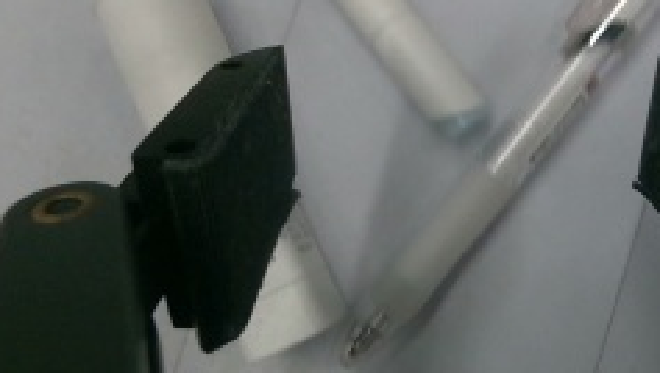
the short thick white cylinder at <179, 59> depth: 5 inches
lens-to-white grip at <563, 96> distance: 5 inches
distance from camera to point <101, 43>: 7 inches
